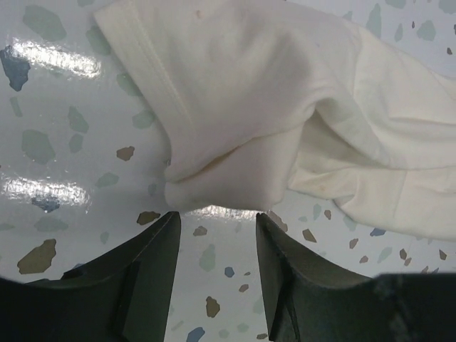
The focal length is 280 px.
Straight-line range from the fingertips to the cream shirt near (271, 93): 7 centimeters.
